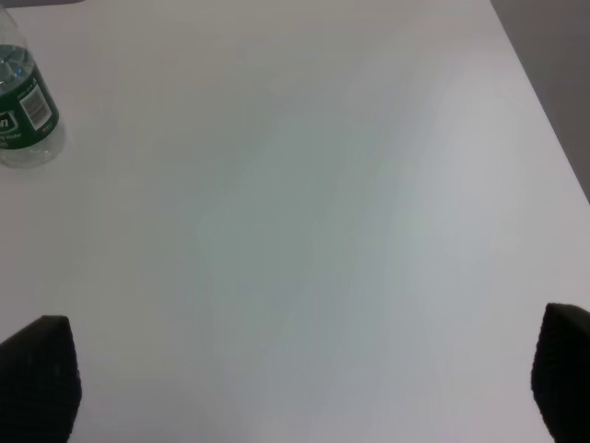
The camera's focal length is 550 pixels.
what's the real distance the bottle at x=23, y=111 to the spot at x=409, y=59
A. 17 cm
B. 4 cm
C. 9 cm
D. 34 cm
D. 34 cm
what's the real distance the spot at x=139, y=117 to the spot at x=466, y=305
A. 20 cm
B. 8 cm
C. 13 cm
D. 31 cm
D. 31 cm
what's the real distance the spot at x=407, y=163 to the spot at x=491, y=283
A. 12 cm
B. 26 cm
A. 12 cm
